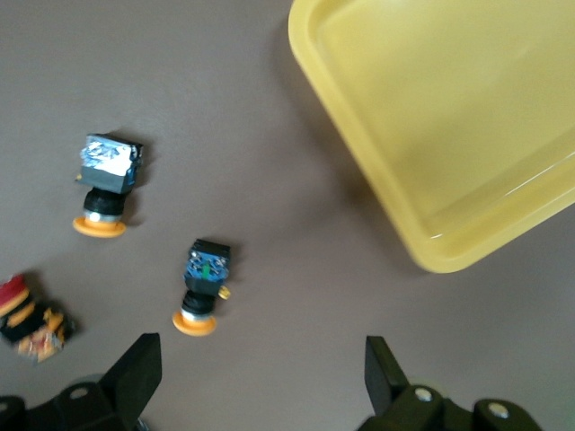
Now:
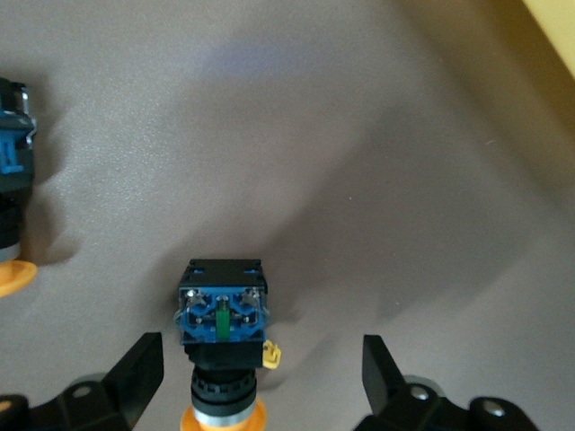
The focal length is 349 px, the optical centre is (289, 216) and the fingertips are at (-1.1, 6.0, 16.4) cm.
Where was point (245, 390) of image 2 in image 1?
[208, 306]
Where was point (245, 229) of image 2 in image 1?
[226, 230]
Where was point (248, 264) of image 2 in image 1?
[223, 247]
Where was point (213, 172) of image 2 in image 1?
[217, 200]
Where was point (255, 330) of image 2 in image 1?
[220, 278]
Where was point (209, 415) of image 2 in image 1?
[189, 312]
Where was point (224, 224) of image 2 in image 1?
[216, 225]
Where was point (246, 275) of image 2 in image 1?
[221, 252]
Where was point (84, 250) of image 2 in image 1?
[147, 222]
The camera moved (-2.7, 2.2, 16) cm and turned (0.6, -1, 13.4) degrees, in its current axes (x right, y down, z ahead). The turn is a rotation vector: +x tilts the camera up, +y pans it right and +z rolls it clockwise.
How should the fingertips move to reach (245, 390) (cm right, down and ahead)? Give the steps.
In image 1: (208, 306)
Lens distortion: small
Without the rotation = (208, 306) rotated by (-0.6, 1, -13.4) degrees = (238, 325)
Parallax in y = 325 - 390 = -65 px
Pixels from centre = 325 - 216 = 109 px
Depth = (focal length · move down - pixels from centre · move ahead) / parallax = (349 · 2.2 - 109 · 16) / (-65) = (767.8 - 1744) / (-65) = -976.2 / (-65) = 15.0 cm
Right of the camera = (x - centre x) · depth / focal length = (245 - 289) · 15.0 / 349 = -1.9 cm
Down from the camera = (y - centre y) · depth / focal length = (390 - 216) · 15.0 / 349 = 7.5 cm
From the fingertips = (right, down, depth) - fingertips = (-1.9, 7.5, 15.0) - (-1.1, 6.0, 16.4) = (-0.8, 1.5, -1.4) cm
Would closing now pinch that exact spot? maybe
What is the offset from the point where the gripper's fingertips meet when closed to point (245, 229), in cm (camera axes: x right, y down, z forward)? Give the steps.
In image 1: (226, 230)
Lens distortion: small
Without the rotation = (226, 230) rotated by (-0.6, 1, -13.4) degrees = (238, 247)
Parallax in y = 247 - 229 = 18 px
Pixels from centre = 247 - 216 = 31 px
Depth = (focal length · move down - pixels from centre · move ahead) / parallax = (349 · 2.2 - 31 · 16) / 18 = (767.8 - 496) / 18 = 271.8 / 18 = 15.1 cm
Right of the camera = (x - centre x) · depth / focal length = (245 - 289) · 15.1 / 349 = -1.9 cm
Down from the camera = (y - centre y) · depth / focal length = (229 - 216) · 15.1 / 349 = 0.6 cm
From the fingertips = (right, down, depth) - fingertips = (-1.9, 0.6, 15.1) - (-1.1, 6.0, 16.4) = (-0.8, -5.4, -1.3) cm
Would closing now pinch that exact spot? no
